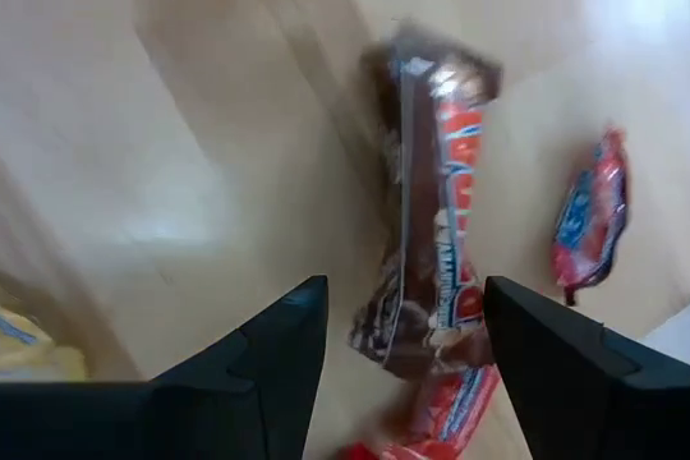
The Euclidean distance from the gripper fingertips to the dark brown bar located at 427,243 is 1.9 centimetres.
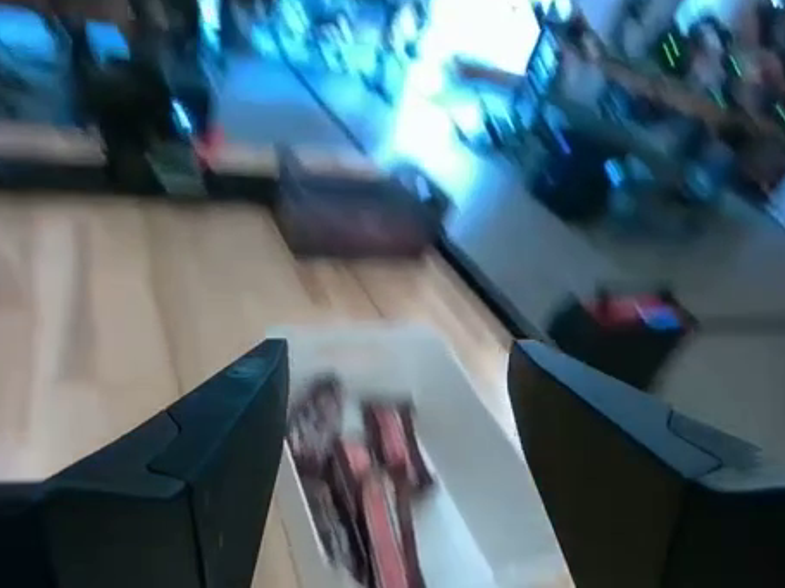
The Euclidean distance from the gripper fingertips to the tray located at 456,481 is 31.6 centimetres.
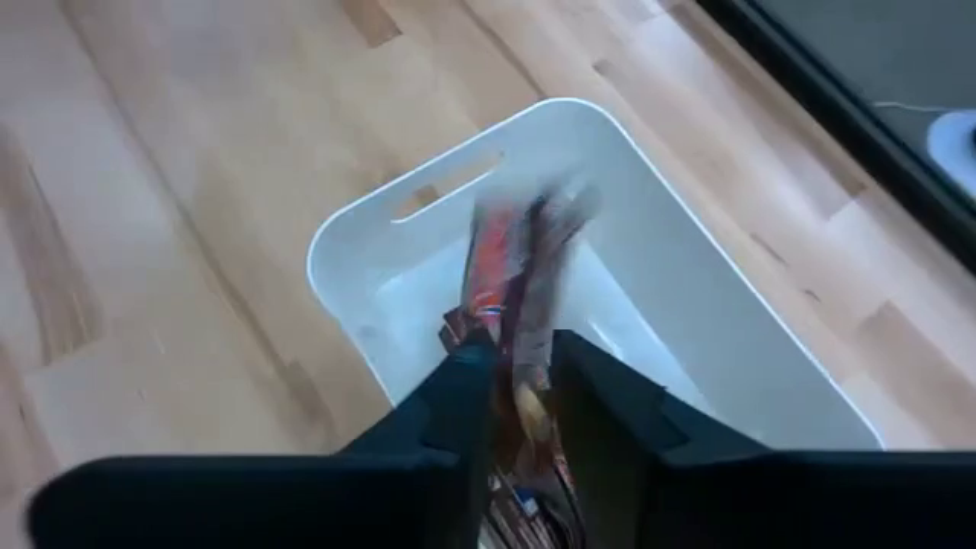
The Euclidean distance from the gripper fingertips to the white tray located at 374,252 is 12.8 centimetres.
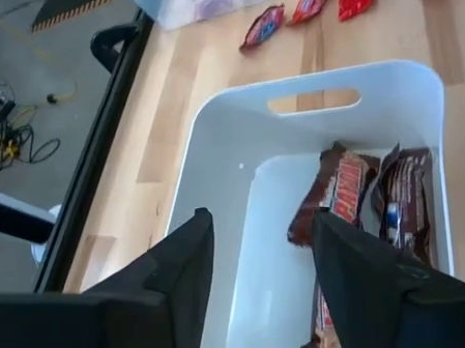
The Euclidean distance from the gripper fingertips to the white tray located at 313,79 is 10.8 centimetres.
